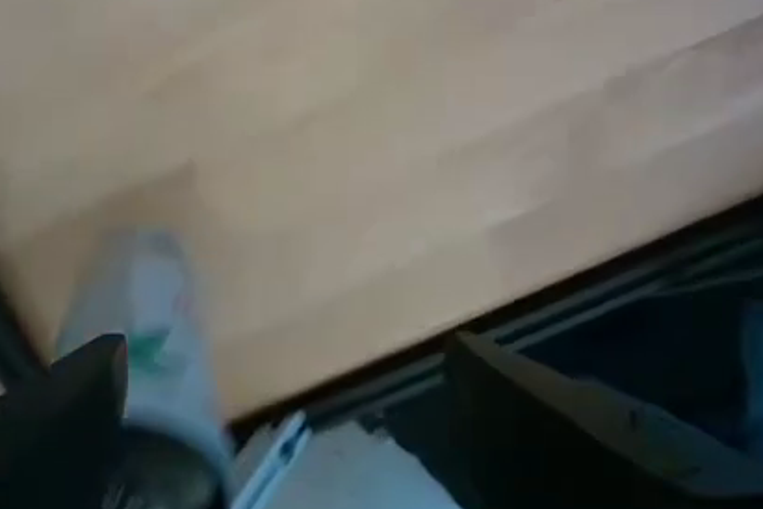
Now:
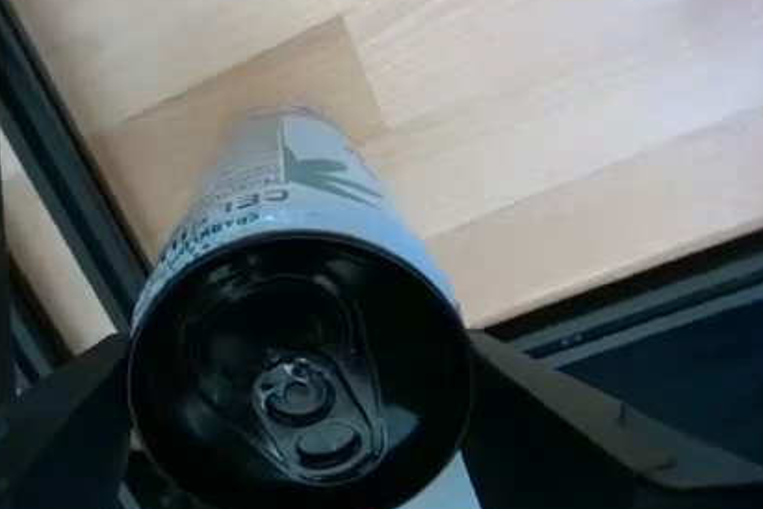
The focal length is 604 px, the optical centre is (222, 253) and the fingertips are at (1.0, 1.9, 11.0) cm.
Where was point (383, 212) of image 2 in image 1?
[188, 378]
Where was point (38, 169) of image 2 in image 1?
out of view
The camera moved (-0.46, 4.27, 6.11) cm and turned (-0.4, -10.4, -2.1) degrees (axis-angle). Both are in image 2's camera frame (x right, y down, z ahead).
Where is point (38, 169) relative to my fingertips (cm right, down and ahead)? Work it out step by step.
In image 1: out of view, so can't triangulate
Depth ≈ 23.2 cm
Right of the camera = (x - centre x) · depth / focal length = (38 - 222) · 23.2 / 604 = -7.1 cm
Down from the camera = (y - centre y) · depth / focal length = (169 - 253) · 23.2 / 604 = -3.2 cm
Offset = (right, down, depth) - fingertips = (-7.1, -3.2, 23.2) - (1.0, 1.9, 11.0) = (-8.1, -5.1, 12.2) cm
Is that point where the fingertips would close? no
